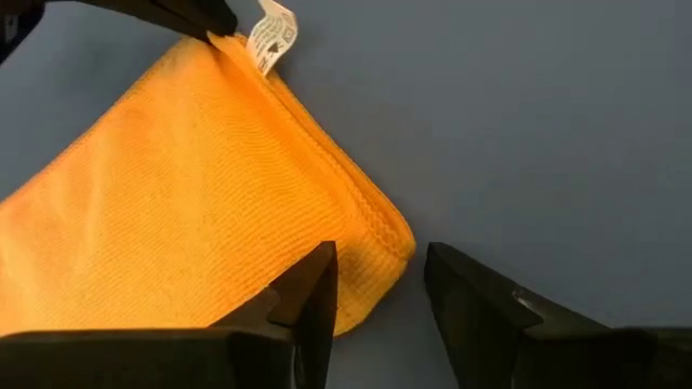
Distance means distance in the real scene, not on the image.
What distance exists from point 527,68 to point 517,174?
0.04 m

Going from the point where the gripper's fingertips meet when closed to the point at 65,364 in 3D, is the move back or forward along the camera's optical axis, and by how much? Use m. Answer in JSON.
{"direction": "back", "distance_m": 0.073}

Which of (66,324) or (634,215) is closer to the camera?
(634,215)

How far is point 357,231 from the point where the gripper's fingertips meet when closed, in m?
0.01

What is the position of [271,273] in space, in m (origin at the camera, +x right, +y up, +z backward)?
(-0.027, -0.027, -0.124)

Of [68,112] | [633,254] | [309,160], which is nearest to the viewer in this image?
[633,254]

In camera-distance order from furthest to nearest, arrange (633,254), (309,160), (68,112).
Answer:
(68,112)
(309,160)
(633,254)

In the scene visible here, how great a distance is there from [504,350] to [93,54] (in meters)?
0.25

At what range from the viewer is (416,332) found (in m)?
0.11

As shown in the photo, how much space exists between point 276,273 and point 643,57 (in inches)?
5.53

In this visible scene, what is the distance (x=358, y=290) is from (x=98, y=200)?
13.4 centimetres

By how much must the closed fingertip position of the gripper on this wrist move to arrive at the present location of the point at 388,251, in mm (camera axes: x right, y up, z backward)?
(3, 2, -3)

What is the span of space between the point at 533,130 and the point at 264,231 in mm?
101

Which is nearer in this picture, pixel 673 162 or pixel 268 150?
pixel 673 162

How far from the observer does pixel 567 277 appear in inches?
4.05

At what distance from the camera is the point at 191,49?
166 mm

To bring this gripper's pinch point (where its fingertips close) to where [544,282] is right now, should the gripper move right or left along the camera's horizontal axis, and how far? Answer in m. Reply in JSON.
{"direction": "right", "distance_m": 0.049}

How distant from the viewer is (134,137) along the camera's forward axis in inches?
6.59

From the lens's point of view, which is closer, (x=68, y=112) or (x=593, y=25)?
(x=593, y=25)

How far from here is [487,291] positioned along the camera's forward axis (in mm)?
71

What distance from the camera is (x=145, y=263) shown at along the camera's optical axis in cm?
14.4

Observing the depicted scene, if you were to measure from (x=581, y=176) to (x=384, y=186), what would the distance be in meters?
0.06

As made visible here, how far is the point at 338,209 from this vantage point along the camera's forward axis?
4.85 inches

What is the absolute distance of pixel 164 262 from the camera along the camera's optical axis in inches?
5.55

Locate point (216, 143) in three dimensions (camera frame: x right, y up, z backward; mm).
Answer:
(-56, 23, -147)

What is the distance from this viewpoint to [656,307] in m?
0.09

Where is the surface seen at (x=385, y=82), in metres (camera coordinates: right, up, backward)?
(0.015, 0.046, -0.140)
